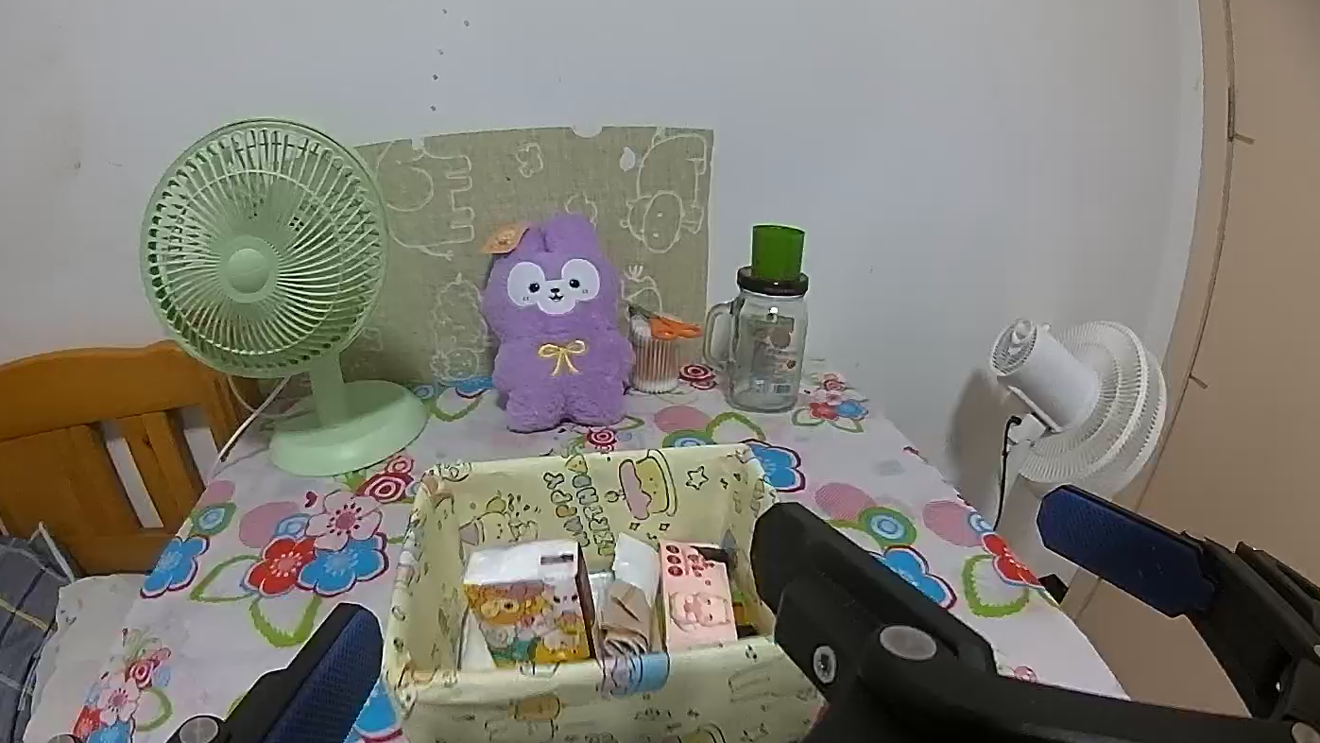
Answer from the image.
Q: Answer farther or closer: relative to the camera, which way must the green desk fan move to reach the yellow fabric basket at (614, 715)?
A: Closer.
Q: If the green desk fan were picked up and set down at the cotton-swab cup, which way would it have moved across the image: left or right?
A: Right.
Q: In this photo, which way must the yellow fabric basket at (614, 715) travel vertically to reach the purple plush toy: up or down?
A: Up.
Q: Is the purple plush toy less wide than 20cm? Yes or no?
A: Yes.
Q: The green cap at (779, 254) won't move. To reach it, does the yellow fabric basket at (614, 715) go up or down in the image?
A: Up.
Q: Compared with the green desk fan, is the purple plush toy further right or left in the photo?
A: Right.
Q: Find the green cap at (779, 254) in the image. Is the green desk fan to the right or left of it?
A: Left.
